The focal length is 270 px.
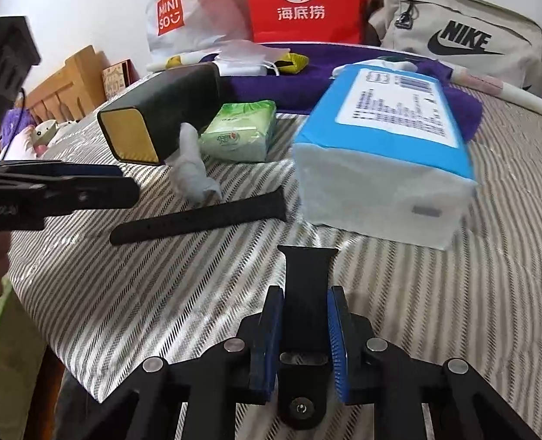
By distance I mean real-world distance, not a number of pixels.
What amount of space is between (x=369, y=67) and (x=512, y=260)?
0.626 feet

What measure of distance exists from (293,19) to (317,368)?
1.850 ft

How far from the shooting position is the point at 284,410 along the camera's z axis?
9.5cm

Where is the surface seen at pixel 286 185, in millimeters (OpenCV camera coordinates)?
(11, -24, 187)

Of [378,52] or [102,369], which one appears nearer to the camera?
[102,369]

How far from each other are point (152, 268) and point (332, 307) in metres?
0.116

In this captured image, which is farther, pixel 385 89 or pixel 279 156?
pixel 279 156

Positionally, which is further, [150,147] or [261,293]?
[150,147]

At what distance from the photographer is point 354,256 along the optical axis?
14.3cm

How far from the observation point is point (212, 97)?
0.267 m

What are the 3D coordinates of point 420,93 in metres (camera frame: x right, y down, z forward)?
(0.101, -0.090, 0.151)

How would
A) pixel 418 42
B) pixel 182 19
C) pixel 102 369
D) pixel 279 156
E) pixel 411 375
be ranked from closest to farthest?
pixel 411 375 < pixel 102 369 < pixel 279 156 < pixel 418 42 < pixel 182 19

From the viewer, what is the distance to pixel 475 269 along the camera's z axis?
12.2 centimetres

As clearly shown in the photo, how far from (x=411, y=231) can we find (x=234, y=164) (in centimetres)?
14.5

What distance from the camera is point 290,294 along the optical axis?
12.5cm

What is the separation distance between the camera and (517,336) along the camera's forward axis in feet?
0.291

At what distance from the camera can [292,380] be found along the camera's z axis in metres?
0.099

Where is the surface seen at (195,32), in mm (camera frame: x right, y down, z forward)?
(-174, -397, 455)

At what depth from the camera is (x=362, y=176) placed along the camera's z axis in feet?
0.388

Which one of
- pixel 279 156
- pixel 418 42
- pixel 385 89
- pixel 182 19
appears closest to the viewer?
pixel 385 89

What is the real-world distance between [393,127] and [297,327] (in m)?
0.107

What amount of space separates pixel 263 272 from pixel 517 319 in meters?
0.153

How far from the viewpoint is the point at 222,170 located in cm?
21.3
